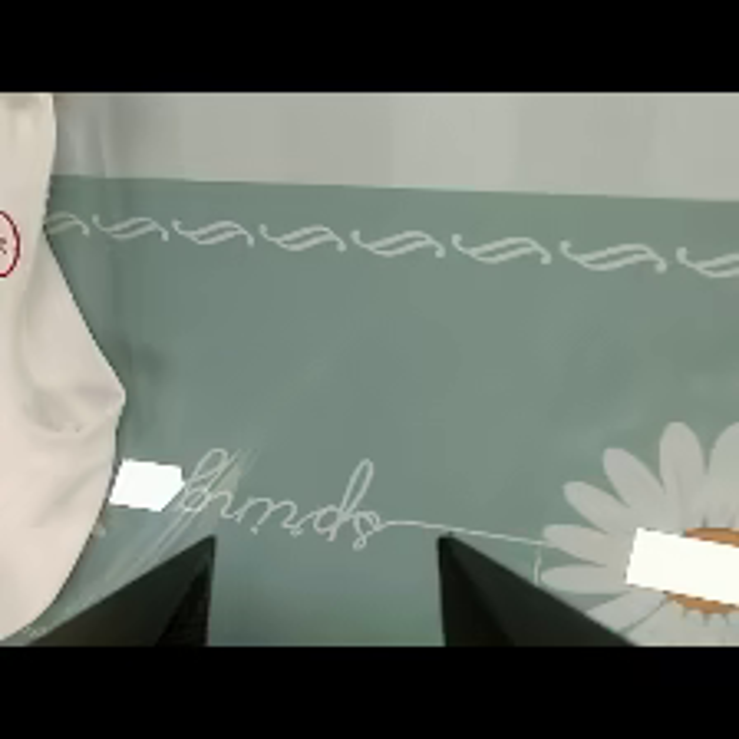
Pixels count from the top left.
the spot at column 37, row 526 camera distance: 0.381 m
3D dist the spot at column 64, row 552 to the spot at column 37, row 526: 0.019 m
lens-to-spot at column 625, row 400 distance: 0.259 m
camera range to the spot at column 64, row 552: 0.380 m
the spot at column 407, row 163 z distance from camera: 0.250 m
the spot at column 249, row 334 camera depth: 0.296 m
